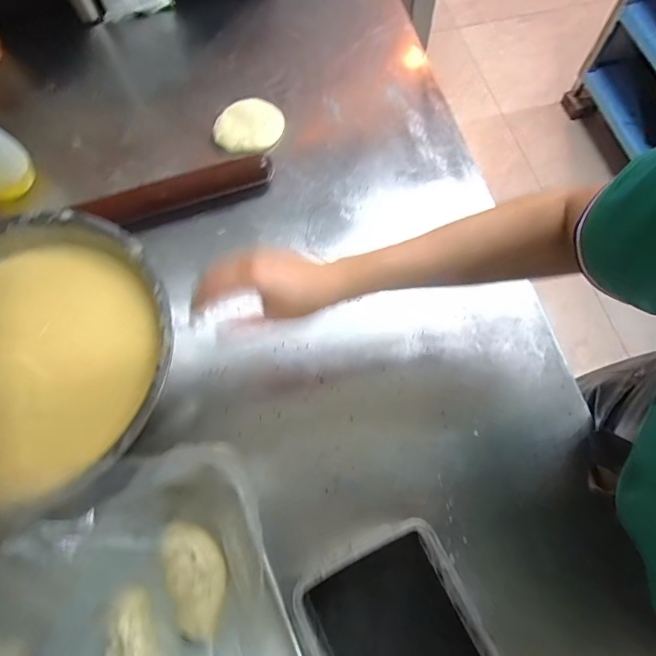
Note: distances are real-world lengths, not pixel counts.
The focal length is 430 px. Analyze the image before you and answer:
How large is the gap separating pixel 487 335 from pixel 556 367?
85 millimetres

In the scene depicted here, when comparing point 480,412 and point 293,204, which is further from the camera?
point 293,204

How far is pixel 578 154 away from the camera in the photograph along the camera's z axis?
168.8cm

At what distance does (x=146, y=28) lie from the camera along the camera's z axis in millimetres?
787

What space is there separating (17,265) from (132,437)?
0.868 feet

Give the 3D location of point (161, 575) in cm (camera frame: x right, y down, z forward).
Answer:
(-16.1, 23.9, 41.9)

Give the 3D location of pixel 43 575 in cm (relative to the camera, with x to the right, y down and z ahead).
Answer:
(-24.2, 21.0, 36.9)

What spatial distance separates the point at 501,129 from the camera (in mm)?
1654

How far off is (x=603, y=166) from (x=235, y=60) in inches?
62.32

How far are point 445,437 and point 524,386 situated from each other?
0.114 m

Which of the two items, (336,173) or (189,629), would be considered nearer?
(189,629)

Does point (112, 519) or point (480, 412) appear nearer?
point (112, 519)

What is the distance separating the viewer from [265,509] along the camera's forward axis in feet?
1.568

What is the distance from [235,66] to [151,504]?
26.20 inches

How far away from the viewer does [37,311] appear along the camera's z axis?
489mm

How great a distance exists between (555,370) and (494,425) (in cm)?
10.2

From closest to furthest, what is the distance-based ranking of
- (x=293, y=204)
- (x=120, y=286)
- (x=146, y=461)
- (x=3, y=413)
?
(x=146, y=461)
(x=3, y=413)
(x=120, y=286)
(x=293, y=204)

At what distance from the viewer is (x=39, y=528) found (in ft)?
1.218

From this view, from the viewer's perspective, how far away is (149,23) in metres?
0.782

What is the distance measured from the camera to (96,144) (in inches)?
25.28

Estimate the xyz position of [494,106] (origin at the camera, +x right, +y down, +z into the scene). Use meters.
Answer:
(0.752, -0.998, 1.954)

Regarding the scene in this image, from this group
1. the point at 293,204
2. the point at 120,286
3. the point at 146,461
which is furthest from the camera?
the point at 293,204

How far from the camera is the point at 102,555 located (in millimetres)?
393
